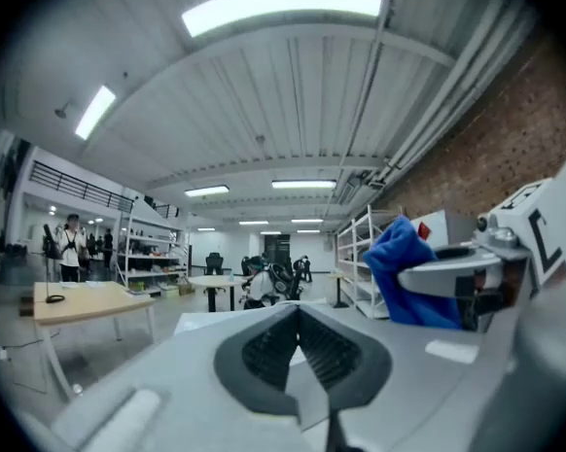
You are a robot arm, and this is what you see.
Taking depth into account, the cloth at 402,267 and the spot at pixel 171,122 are two hundred fifty-five centimetres apart.
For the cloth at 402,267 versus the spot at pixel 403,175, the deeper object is the spot at pixel 403,175.
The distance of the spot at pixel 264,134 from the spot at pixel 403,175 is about two hundred thirty centimetres.
